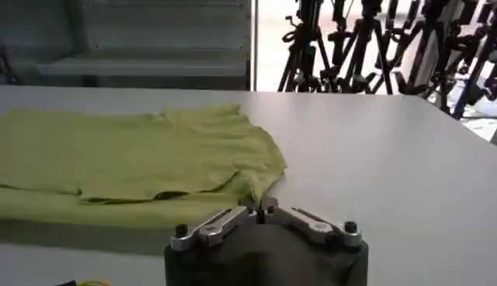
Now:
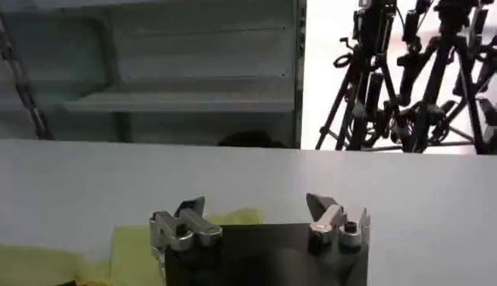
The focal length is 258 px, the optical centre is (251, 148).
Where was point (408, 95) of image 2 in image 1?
[338, 66]
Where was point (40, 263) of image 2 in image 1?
[75, 138]
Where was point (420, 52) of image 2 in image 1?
[345, 30]
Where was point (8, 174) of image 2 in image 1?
[24, 104]
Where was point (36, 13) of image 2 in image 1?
out of view
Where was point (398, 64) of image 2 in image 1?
[329, 39]
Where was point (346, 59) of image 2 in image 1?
[292, 35]
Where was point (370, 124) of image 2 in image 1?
[311, 89]
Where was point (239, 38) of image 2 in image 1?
[201, 12]
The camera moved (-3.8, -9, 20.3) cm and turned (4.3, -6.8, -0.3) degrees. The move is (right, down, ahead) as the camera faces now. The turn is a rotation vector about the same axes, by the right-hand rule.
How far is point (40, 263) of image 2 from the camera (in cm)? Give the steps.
In image 1: (75, 138)
Lens distortion: small
Without the rotation = (75, 138) rotated by (-4.3, 6.8, 0.3) degrees = (117, 157)
Disparity in y = 157 - 263 = -106 px
Pixels from centre = 157 - 148 = 9 px
Depth = (focal length * move down - pixels from centre * move ahead) / disparity = (258 * (-9) - 9 * 20.3) / (-106) = (-2322 - 182.7) / (-106) = -2504.7 / (-106) = 23.6 cm
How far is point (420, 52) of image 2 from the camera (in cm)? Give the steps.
In image 1: (345, 30)
Lens distortion: small
Without the rotation = (345, 30) rotated by (-4.3, 6.8, 0.3) degrees = (378, 48)
Disparity in x = 378 - 420 = -42 px
Pixels from centre = 378 - 251 = 127 px
Depth = (focal length * move right - pixels from centre * move ahead) / disparity = (258 * (-3.8) - 127 * 20.3) / (-42) = (-980.4 - 2578.1) / (-42) = -3558.5 / (-42) = 84.7 cm
